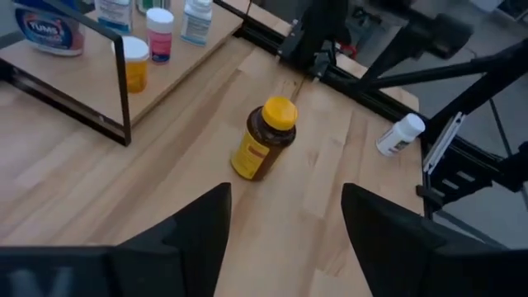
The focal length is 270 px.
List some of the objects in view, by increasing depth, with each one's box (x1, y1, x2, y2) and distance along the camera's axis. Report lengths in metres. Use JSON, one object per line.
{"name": "brown bottle yellow cap", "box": [262, 97, 298, 130], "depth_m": 0.341}
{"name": "small white bottle", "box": [181, 0, 212, 46], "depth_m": 0.470}
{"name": "small white bottle", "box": [376, 114, 426, 157], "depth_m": 0.532}

